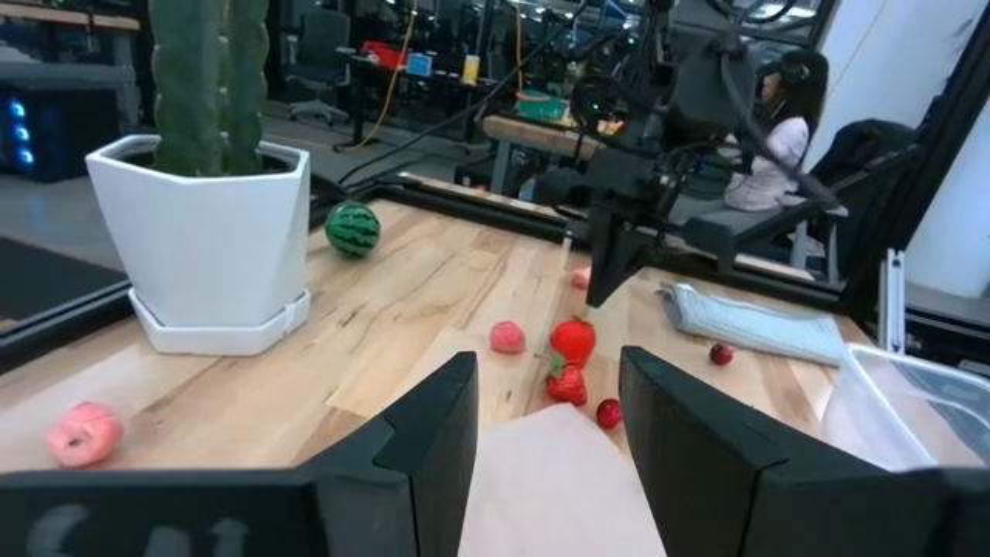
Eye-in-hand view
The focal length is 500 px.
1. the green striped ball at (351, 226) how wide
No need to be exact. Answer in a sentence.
That'd be about 6 centimetres.
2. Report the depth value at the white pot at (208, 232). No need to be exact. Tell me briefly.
Somewhere near 33 centimetres.
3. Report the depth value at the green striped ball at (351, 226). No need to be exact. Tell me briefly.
About 56 centimetres.
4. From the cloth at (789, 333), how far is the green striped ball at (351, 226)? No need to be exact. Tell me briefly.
~51 centimetres
